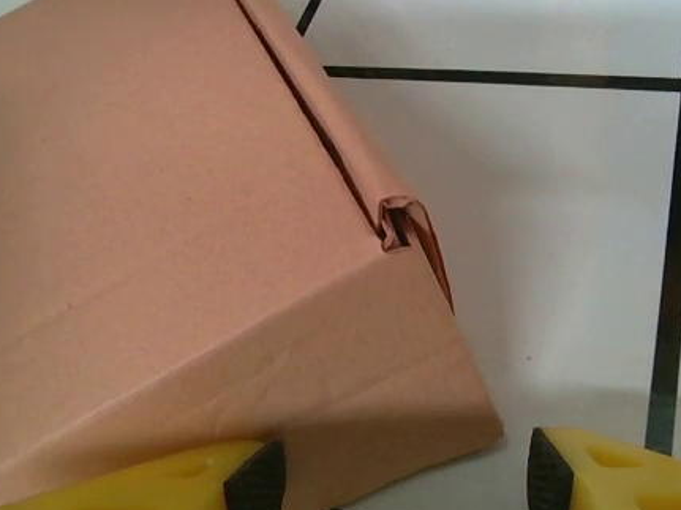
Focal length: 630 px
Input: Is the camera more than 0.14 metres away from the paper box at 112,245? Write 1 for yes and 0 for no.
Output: 0
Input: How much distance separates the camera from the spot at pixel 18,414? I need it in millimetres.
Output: 83 millimetres
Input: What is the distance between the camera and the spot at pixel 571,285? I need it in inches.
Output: 4.4 inches
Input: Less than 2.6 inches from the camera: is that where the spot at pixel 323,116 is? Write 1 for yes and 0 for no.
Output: 0
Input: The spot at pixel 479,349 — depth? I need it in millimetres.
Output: 111 millimetres
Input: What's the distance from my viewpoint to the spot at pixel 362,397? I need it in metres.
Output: 0.089 metres
